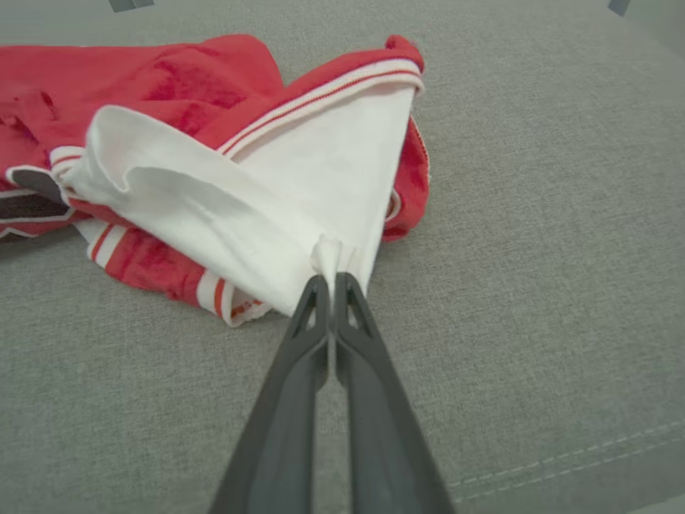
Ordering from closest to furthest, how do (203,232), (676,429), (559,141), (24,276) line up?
(203,232) → (676,429) → (24,276) → (559,141)

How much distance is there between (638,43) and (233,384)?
1.179 ft

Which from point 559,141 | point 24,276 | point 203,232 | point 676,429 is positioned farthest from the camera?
point 559,141

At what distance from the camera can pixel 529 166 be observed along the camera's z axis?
19.1 centimetres

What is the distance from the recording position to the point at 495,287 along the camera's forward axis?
164 millimetres

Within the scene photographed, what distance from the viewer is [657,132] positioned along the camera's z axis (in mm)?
208

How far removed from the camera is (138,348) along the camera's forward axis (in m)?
0.147

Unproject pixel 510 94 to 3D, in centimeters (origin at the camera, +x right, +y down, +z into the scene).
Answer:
(10.4, -10.1, 22.4)

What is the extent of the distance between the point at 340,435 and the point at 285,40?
0.273 metres

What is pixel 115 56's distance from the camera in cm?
23.1

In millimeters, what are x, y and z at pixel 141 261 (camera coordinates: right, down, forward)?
(-92, 2, 154)

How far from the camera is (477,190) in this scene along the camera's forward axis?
0.184 m

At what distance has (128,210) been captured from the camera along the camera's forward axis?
12.2cm

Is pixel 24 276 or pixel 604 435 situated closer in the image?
pixel 604 435

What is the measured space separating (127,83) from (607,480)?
0.307 m

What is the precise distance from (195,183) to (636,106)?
0.261 metres

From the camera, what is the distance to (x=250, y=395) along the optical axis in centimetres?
14.0

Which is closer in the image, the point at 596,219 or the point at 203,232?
the point at 203,232

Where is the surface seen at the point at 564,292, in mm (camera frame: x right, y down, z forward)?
(99, 16, 163)

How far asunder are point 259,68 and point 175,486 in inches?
8.54

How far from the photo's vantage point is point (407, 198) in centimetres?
15.5

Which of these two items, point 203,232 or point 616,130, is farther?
point 616,130

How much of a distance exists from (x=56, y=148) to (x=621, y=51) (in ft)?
1.168
